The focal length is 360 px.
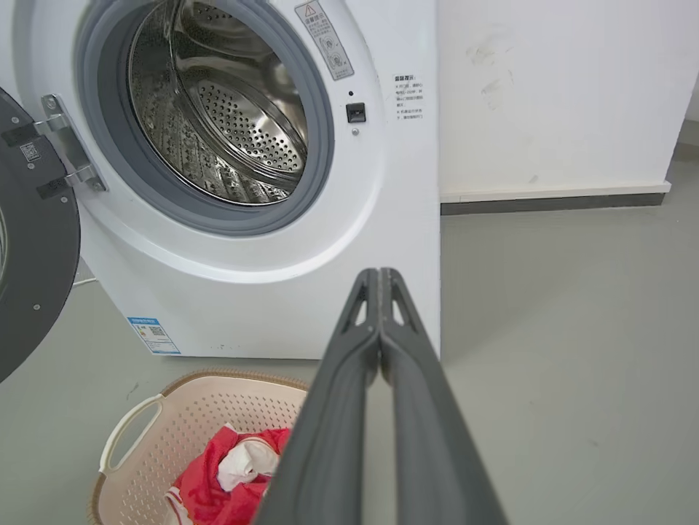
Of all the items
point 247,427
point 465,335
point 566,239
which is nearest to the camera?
point 247,427

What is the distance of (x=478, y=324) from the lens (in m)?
0.767

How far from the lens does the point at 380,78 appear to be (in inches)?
15.29

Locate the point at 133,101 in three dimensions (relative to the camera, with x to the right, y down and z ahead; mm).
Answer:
(-315, -235, 538)

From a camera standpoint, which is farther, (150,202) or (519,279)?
(519,279)

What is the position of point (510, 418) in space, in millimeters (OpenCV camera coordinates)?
(273, 265, 596)

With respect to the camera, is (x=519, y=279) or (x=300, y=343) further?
(x=519, y=279)

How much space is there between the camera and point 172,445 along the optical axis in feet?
1.873

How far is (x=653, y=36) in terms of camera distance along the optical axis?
773mm

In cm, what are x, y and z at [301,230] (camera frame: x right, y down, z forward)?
(-7.3, -4.8, 55.4)

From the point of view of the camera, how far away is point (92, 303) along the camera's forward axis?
1.072 meters

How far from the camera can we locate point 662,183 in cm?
96.1

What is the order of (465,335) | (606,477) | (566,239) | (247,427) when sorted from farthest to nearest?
(566,239) > (465,335) > (247,427) > (606,477)

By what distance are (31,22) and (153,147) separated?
0.197 metres

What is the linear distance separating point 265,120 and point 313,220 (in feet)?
1.406

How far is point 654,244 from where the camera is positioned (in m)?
0.872

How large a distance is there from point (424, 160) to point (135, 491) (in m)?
0.591

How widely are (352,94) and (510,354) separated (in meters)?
0.563

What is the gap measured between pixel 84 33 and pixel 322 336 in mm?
542

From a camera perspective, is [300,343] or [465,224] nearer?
[300,343]

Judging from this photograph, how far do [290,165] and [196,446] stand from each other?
62.3 centimetres

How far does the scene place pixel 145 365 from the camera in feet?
2.717

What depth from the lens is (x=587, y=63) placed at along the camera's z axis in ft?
2.718
